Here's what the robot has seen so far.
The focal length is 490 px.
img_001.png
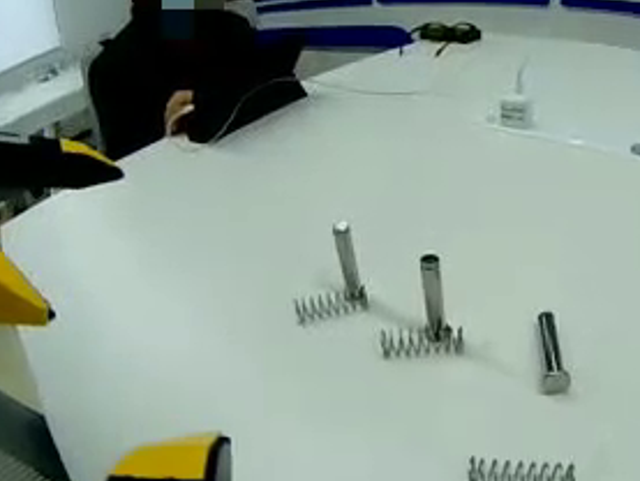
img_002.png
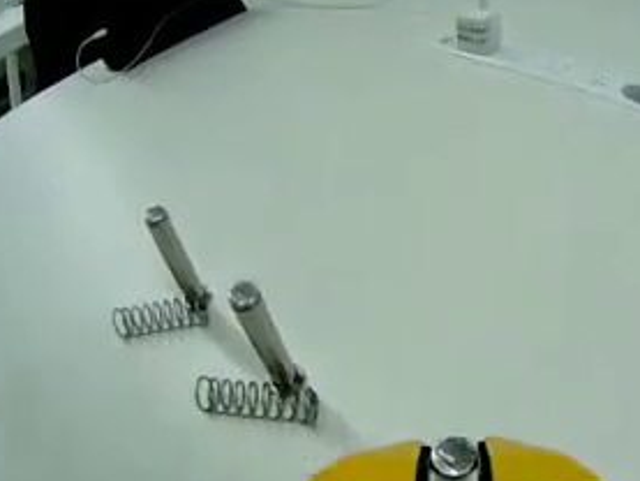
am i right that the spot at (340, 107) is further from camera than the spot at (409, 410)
Yes.
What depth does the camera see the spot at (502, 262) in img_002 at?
Looking through the camera, the spot at (502, 262) in img_002 is about 23.0 centimetres away.
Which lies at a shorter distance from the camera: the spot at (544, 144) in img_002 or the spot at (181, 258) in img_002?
Depth-wise, of the spot at (544, 144) in img_002 and the spot at (181, 258) in img_002, the nearer is the spot at (181, 258) in img_002.
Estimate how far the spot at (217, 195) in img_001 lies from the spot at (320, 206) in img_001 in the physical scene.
The segment joining the spot at (320, 206) in img_001 and the spot at (217, 195) in img_001 has a length of 14.4 centimetres.
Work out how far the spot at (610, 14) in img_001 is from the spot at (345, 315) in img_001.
The spot at (345, 315) in img_001 lies at a distance from the spot at (610, 14) in img_001 of about 221.6 centimetres.
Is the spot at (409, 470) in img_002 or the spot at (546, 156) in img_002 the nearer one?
The nearer to the camera, of the spot at (409, 470) in img_002 and the spot at (546, 156) in img_002, is the spot at (409, 470) in img_002.
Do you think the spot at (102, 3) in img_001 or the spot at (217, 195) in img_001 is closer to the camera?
Measured from the camera, the closer of the spot at (102, 3) in img_001 and the spot at (217, 195) in img_001 is the spot at (217, 195) in img_001.
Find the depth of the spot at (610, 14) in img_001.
Seen from the camera, the spot at (610, 14) in img_001 lies at a depth of 177.1 centimetres.
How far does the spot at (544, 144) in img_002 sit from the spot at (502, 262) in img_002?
The estimated distance from the spot at (544, 144) in img_002 to the spot at (502, 262) in img_002 is 11.8 centimetres.
